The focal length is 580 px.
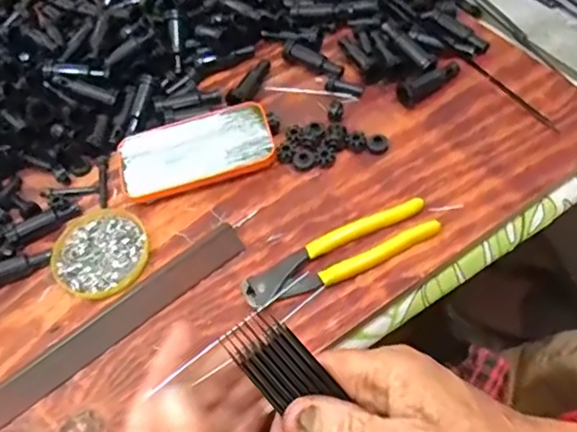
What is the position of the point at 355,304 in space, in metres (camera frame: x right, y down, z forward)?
(0.053, 0.070, 0.462)

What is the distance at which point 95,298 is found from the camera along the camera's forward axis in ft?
1.620

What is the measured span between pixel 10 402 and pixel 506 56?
54.9 cm

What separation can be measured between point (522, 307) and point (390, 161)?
2.487ft

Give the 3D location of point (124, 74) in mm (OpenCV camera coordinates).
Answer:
(-170, -146, 603)

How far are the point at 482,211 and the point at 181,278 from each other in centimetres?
26.0

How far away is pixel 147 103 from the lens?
585 mm

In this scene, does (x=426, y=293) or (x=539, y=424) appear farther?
(x=426, y=293)

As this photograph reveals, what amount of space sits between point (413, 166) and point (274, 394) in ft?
0.992

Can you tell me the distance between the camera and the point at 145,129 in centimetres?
57.5

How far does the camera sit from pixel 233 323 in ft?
1.536

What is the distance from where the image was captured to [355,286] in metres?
0.471

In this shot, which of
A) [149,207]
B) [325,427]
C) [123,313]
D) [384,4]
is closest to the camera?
[325,427]

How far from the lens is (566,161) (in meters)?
0.512

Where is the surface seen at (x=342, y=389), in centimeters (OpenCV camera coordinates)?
(2.6, 8.4, 28.1)

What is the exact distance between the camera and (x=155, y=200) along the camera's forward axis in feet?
1.787

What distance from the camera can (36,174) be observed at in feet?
1.925

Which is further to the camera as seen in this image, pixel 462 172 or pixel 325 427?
pixel 462 172

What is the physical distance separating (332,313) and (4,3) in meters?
0.599

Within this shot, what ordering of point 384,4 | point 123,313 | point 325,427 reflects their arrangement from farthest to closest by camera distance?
point 384,4, point 123,313, point 325,427

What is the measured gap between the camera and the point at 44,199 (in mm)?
559

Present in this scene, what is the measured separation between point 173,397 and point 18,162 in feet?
1.377

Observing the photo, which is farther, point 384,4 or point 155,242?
point 384,4
